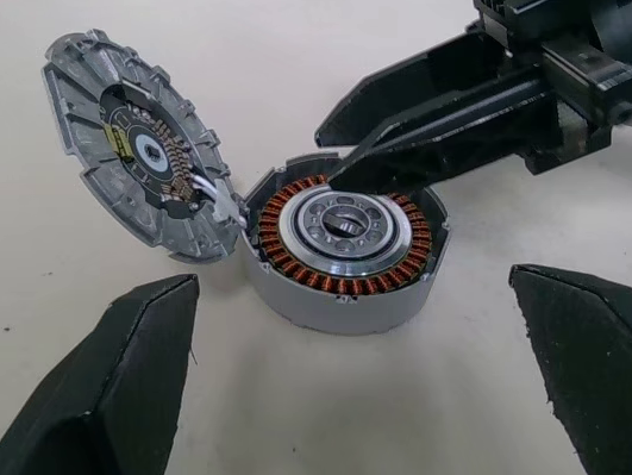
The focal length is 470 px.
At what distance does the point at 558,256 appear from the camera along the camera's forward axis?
0.671 ft

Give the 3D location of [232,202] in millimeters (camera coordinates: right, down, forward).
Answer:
(-28, -11, 156)

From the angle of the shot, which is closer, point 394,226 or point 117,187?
point 117,187

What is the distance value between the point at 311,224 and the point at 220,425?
0.241ft

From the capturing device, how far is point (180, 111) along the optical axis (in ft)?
0.52

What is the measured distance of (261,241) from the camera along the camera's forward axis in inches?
6.58

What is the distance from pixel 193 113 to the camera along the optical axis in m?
0.16

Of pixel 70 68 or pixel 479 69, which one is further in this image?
pixel 479 69

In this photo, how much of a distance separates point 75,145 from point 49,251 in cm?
10.4

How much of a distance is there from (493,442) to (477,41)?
134mm

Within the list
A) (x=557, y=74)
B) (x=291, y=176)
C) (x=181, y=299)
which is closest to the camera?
(x=181, y=299)

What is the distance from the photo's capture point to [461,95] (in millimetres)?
139

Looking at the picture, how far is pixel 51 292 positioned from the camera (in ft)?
0.58

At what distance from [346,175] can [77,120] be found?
0.08 meters

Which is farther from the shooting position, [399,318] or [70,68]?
[399,318]

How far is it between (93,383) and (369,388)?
0.366 ft

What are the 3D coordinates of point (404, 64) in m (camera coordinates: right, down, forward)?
(0.033, -0.065, 0.176)

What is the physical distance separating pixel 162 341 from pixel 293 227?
0.09 metres

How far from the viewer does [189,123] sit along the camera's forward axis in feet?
0.52

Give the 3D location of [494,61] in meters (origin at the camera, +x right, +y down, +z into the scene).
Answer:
(0.064, -0.063, 0.167)

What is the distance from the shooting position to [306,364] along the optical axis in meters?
0.16

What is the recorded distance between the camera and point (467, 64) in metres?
0.17

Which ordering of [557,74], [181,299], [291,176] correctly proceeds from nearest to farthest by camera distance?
1. [181,299]
2. [557,74]
3. [291,176]
